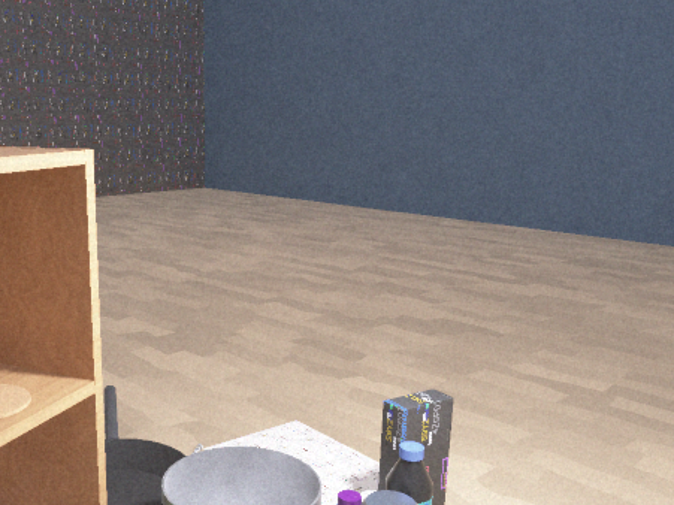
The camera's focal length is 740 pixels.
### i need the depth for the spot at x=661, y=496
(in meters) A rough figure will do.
1.2 m

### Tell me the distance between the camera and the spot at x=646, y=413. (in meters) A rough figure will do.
1.5 m

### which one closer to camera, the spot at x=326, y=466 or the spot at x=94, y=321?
the spot at x=94, y=321

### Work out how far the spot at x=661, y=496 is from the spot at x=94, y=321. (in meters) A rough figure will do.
0.9 m

